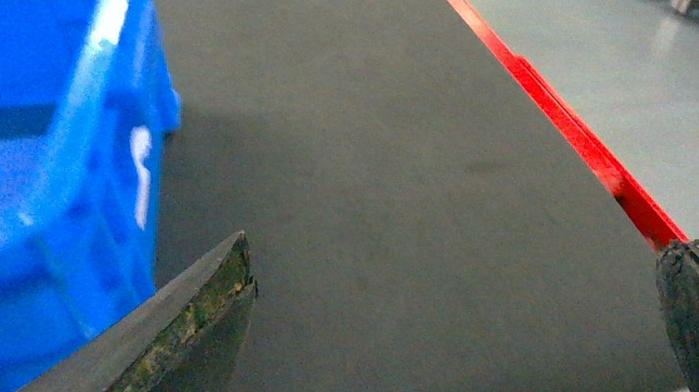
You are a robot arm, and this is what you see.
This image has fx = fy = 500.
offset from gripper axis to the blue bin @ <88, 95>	15.5 cm left and 2.7 cm down.
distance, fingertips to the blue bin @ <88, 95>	20.1 cm.
